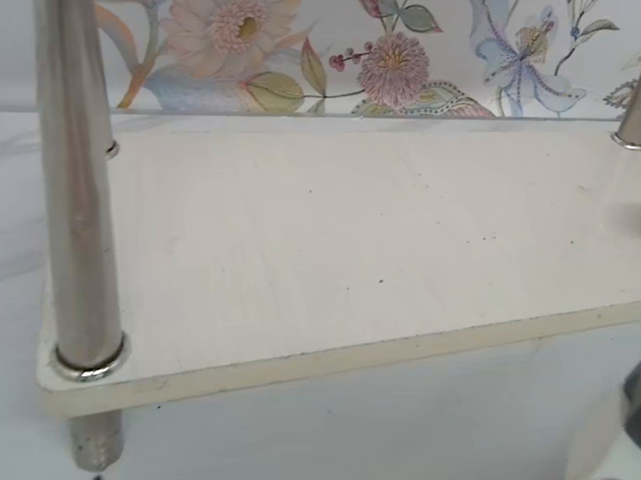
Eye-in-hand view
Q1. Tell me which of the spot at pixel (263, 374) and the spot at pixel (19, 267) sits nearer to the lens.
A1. the spot at pixel (263, 374)

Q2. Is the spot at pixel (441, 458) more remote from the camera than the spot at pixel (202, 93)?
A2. no

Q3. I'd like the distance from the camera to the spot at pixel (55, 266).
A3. 8.9 inches

